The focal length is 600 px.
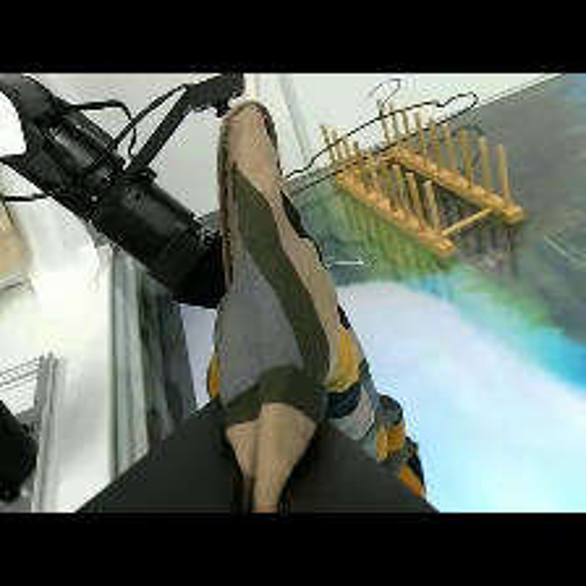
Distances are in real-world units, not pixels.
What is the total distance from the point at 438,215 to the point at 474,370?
0.316 m

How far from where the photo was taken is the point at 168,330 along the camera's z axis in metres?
0.863

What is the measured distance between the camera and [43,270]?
108.8 centimetres

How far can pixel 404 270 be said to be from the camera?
2.585 ft

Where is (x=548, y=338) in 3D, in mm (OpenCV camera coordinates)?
(301, 15, 617)

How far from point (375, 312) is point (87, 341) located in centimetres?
43.0

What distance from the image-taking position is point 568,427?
0.531m

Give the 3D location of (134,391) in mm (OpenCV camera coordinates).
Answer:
(-154, 86, 773)

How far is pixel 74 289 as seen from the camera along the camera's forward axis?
1.047 meters

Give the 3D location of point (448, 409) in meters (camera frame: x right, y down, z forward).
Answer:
(0.190, 0.084, 0.588)

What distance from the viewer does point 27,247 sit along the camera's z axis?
3.554ft

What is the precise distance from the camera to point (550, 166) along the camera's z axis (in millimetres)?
864

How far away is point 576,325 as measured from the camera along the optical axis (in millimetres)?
617

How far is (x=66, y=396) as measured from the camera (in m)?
0.805

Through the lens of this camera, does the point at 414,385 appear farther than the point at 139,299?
No

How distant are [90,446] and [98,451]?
0.058 ft

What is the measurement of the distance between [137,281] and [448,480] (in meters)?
0.638

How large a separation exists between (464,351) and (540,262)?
6.57 inches

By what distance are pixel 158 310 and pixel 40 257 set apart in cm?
30.5
